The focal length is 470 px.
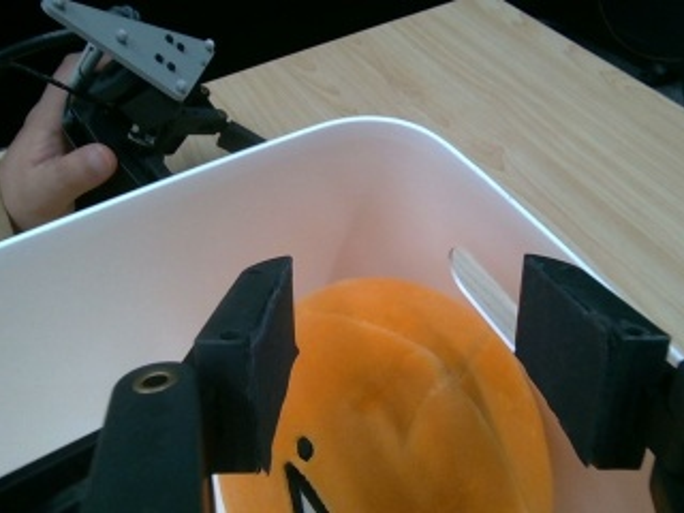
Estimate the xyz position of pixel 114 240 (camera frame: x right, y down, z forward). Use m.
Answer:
(-0.078, -0.006, 0.165)

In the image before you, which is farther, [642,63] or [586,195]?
[642,63]

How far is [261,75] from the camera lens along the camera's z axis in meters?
0.463

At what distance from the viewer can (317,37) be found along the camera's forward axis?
1524 mm

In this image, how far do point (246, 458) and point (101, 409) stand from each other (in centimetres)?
18.0

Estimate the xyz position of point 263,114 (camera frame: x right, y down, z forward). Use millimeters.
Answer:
(-70, -129, 425)

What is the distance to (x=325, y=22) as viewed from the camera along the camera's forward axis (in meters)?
1.495

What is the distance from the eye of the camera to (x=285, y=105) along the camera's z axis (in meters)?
0.430

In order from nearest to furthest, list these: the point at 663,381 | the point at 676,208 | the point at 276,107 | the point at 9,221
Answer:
the point at 663,381, the point at 9,221, the point at 676,208, the point at 276,107

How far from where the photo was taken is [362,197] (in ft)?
0.654

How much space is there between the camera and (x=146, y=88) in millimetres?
262

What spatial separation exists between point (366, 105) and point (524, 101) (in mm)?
142

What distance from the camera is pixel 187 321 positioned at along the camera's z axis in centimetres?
20.7

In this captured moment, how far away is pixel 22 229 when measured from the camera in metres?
0.289

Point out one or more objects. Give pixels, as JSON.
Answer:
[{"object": "orange plush", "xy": [417, 420]}]

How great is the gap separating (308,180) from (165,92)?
135mm

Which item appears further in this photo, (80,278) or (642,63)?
(642,63)

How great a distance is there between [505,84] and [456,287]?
30.6cm
